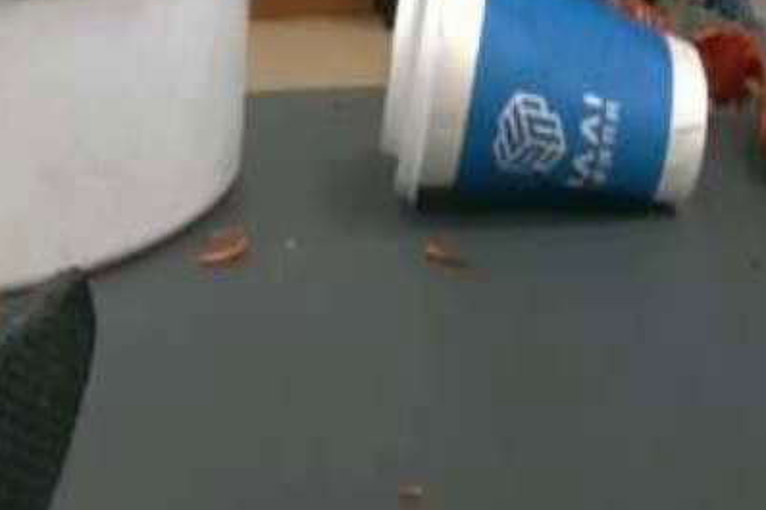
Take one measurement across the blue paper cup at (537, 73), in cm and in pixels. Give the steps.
True size ≈ 12.7 cm
Opposite edges: (393, 55), (706, 95)
Size in pixels = √((706 - 393)² + (95 - 55)²) = 316 px
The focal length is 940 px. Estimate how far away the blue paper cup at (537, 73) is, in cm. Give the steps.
Depth = focal length × true size / size in pixels = 940 × 12.7 / 316 = 37.8 cm
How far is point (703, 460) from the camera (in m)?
0.249
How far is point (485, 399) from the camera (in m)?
0.278
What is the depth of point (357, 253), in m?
0.368
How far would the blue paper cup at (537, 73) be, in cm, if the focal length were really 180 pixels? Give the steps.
Depth = focal length × true size / size in pixels = 180 × 12.7 / 316 = 7.2 cm
